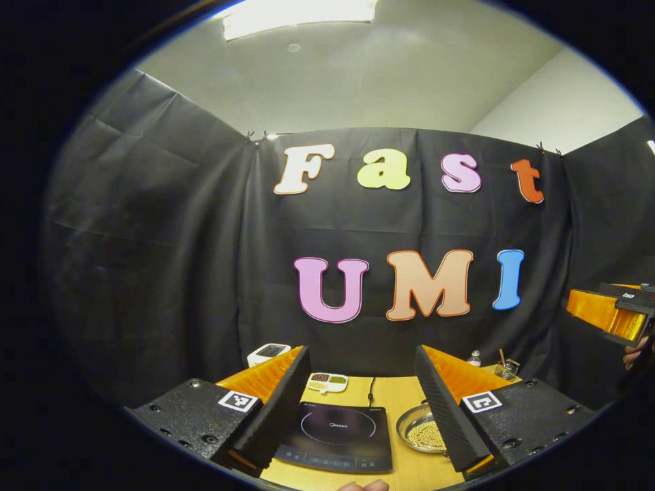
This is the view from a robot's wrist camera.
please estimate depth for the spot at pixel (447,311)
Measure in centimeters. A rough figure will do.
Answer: 71 cm
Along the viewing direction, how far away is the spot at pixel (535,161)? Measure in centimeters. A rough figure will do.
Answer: 61 cm
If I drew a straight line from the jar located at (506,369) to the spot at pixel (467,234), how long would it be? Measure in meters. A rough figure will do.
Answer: 0.65 m
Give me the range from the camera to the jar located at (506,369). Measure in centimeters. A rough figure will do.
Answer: 48 cm
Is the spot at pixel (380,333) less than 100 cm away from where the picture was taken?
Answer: Yes
